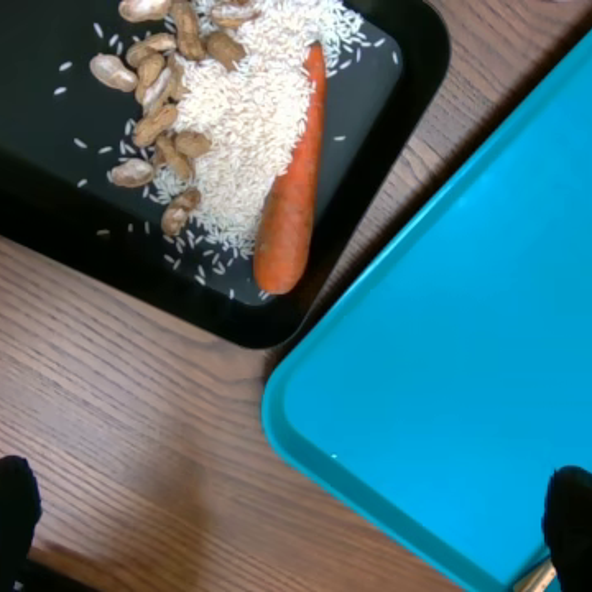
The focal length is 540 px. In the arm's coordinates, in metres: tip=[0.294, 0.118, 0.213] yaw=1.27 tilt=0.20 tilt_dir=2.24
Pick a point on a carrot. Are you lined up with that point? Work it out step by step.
Carrot: at (285, 231)
Going straight down, the gripper lands at: (249, 250)
Gap right in the picture ~ 0.018 m
Gap up in the picture ~ 0.013 m
Picture right, in the arm's axes = (cos(yaw), sin(yaw)) = (cos(1.27), sin(1.27)) = (0.296, 0.955)
Picture up, in the arm's axes = (-sin(yaw), cos(yaw)) = (-0.955, 0.296)
Move = gap right * picture right + gap up * picture up = 0.018 * (0.296, 0.955) + 0.013 * (-0.955, 0.296) = (-0.007, 0.021) m
Target = tip + move = (0.294, 0.118) + (-0.007, 0.021) = (0.287, 0.139) m
Distance to move = sqrt((-0.007)**2 + 0.021**2) = 0.022 m
Lined up (within 0.02 m)? 0.022 >= 0.02, so no
